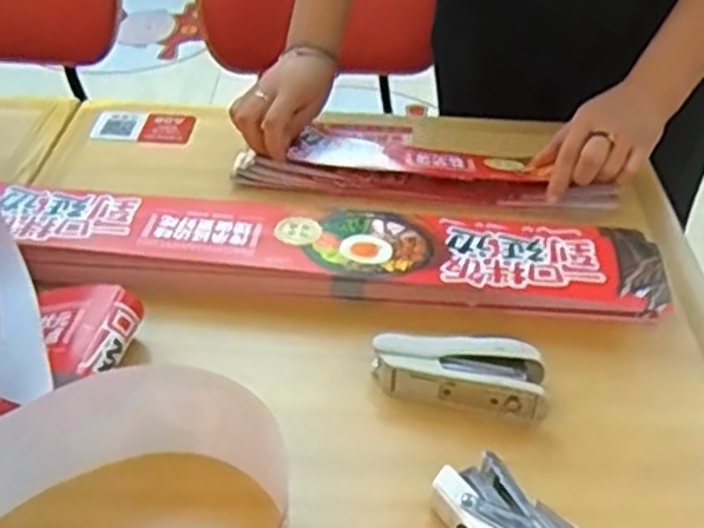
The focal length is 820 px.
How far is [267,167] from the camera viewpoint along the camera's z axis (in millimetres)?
770

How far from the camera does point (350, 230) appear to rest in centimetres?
66.3

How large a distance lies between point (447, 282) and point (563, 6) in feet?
1.48

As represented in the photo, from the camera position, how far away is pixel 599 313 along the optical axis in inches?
24.64

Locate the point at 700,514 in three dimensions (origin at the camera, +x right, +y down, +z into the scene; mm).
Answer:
(212, 153, 506)

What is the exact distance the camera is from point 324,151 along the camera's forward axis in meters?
0.78

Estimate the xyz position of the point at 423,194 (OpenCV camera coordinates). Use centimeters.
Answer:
(6.6, -6.4, 76.2)

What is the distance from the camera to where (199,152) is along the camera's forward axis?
0.81m

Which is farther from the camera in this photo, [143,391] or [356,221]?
[356,221]

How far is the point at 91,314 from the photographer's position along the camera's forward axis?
0.56 m

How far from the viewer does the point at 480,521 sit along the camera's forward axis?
1.542 ft

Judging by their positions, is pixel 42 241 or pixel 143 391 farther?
pixel 42 241

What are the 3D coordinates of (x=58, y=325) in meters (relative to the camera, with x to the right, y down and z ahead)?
(-0.202, 0.042, 0.565)

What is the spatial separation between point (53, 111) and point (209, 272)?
0.34 m

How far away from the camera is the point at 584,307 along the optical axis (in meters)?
0.62

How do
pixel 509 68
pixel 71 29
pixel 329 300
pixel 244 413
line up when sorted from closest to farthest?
1. pixel 244 413
2. pixel 329 300
3. pixel 509 68
4. pixel 71 29

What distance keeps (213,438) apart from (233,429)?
13 mm

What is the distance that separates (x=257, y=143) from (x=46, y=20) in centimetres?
89.5

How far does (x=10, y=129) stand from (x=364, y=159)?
1.141ft

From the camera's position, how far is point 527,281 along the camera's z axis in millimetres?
622

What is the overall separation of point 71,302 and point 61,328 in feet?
0.08

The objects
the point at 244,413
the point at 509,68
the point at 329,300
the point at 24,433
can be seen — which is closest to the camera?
the point at 24,433

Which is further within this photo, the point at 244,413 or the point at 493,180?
the point at 493,180
